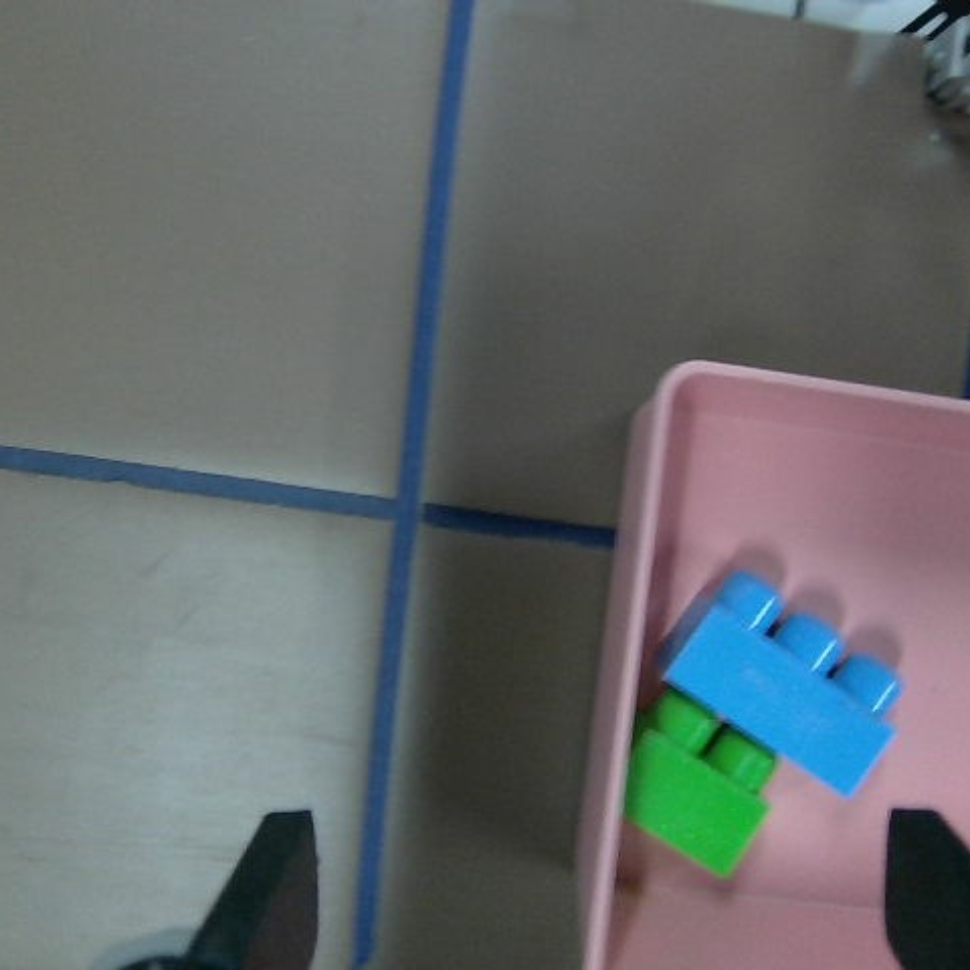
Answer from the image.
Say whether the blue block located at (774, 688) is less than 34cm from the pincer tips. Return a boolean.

true

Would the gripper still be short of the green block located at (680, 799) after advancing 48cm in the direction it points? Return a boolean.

false

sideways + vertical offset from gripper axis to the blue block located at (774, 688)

8.5cm right and 5.1cm down

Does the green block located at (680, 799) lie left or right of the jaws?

right

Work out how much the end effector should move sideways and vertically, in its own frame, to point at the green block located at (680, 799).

4.6cm right and 9.8cm down

